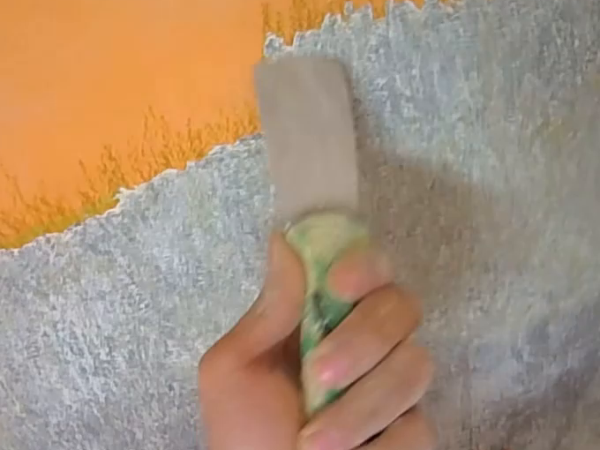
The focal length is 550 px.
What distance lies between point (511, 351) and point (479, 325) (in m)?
0.044

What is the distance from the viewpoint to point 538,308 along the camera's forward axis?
1.143 feet

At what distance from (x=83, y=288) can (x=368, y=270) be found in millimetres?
147

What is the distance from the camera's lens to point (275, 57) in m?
0.242

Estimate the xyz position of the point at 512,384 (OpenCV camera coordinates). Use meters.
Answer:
(0.163, 0.110, 0.373)

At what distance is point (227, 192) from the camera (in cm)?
26.1

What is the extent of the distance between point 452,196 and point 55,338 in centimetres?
22.9

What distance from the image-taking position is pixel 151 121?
0.237m

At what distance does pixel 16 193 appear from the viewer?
22.8 cm

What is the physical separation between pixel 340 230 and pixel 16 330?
17.7 centimetres

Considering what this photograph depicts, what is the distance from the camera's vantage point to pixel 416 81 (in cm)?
26.4

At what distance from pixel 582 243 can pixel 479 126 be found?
0.124 m

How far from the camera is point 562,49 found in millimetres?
277

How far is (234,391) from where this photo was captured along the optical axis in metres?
0.177

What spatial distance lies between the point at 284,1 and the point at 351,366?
16.1cm

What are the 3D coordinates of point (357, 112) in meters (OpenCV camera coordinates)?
(0.029, -0.056, 0.263)

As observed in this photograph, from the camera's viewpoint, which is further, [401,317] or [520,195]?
[520,195]

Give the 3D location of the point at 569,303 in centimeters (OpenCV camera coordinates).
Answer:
(19.6, 4.6, 35.6)

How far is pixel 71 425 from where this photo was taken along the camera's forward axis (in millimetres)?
288
